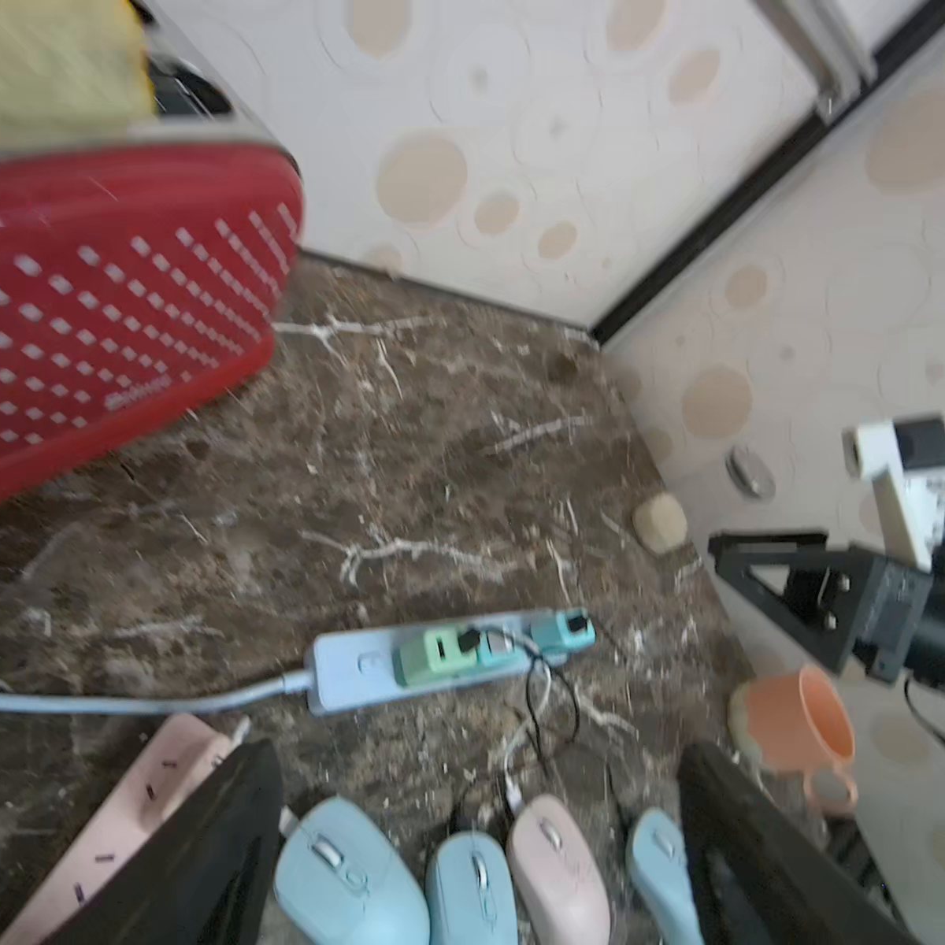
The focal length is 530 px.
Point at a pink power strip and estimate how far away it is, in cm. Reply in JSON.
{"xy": [188, 746], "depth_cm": 28.5}
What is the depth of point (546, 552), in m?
0.564
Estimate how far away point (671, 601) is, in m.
0.652
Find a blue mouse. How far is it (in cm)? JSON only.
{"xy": [472, 897], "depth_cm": 32.9}
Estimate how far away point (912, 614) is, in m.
0.287
